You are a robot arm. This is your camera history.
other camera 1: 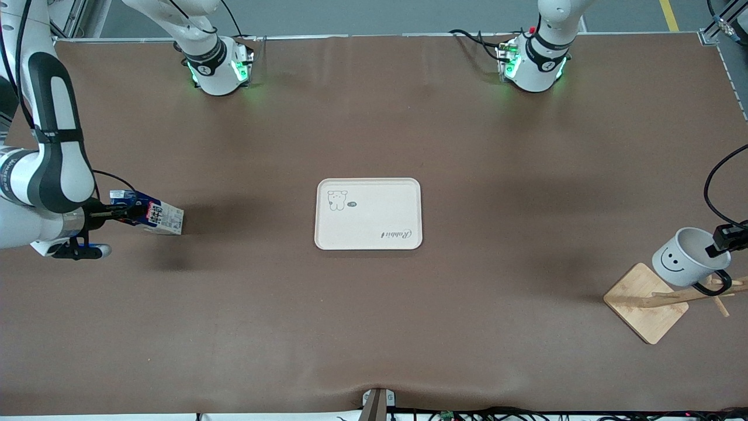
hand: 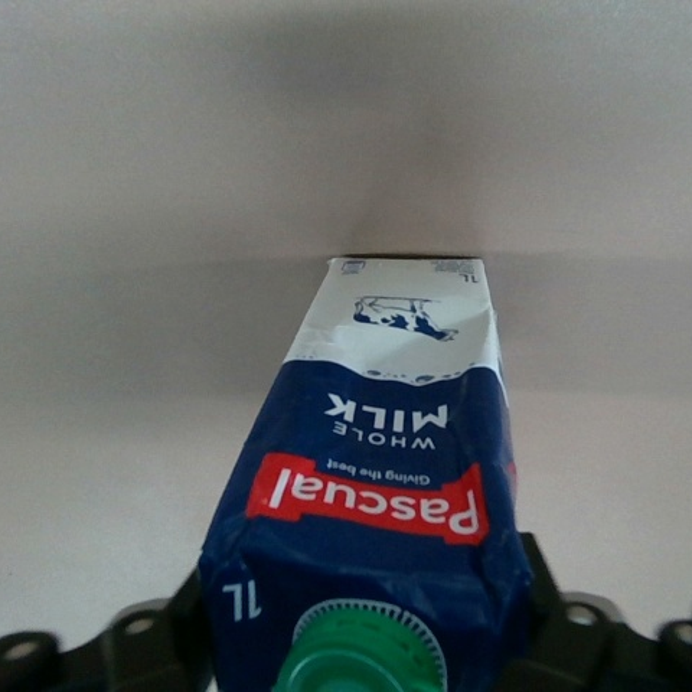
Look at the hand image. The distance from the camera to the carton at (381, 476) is 14 centimetres.
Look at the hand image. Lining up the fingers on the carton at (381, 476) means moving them 0 centimetres to the right and 3 centimetres up.
